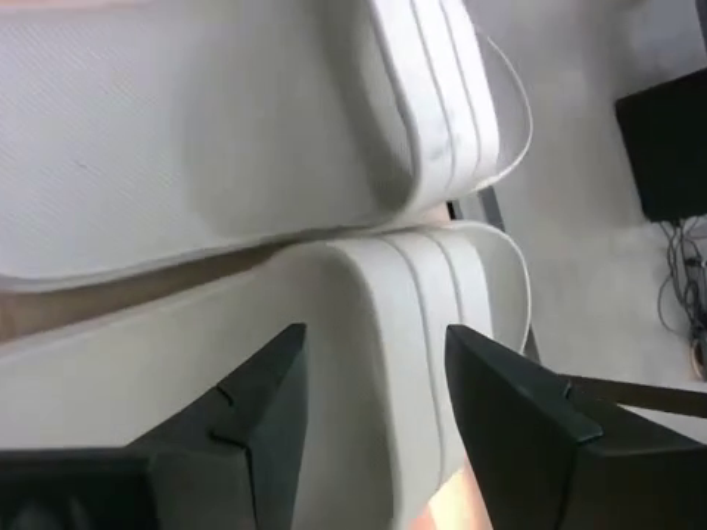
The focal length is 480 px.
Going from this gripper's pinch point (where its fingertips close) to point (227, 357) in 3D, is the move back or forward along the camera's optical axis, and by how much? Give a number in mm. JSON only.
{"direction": "forward", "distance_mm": 43}

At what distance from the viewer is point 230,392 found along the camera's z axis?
2.89 inches

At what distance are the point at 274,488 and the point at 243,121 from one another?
0.125 m

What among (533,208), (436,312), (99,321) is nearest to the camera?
(99,321)

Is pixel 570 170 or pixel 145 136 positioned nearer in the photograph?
pixel 145 136

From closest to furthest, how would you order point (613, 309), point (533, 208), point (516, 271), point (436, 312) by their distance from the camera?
point (436, 312) → point (516, 271) → point (533, 208) → point (613, 309)

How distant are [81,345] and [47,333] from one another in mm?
11

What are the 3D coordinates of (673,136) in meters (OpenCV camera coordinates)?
(1.378, -0.554, 2.067)

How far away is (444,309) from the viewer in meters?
0.159

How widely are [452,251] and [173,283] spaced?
0.097 metres

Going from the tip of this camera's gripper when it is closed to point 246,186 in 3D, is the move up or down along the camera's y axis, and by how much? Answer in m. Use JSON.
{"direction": "up", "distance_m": 0.045}

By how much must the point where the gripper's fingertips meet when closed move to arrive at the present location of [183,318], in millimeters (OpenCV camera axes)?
(-61, -1, 36)

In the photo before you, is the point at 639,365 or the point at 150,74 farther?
the point at 639,365

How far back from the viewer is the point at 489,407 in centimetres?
8.3

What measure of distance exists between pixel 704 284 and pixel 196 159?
296.9 centimetres

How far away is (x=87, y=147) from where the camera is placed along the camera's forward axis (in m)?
0.133

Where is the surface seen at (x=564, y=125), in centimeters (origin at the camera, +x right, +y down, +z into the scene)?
(89.5, -58.9, 203.5)

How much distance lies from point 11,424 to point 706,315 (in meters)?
3.034

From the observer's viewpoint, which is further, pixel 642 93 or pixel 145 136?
pixel 642 93

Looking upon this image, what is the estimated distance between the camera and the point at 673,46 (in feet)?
8.754

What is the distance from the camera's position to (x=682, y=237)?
8.102ft

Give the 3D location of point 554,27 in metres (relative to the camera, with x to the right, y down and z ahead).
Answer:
(0.872, -1.031, 2.075)

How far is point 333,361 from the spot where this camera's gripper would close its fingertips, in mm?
52

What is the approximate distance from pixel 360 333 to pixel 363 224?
0.153 feet

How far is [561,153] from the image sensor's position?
2.000 metres

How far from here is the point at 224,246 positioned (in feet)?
0.509

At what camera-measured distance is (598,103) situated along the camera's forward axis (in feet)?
7.216
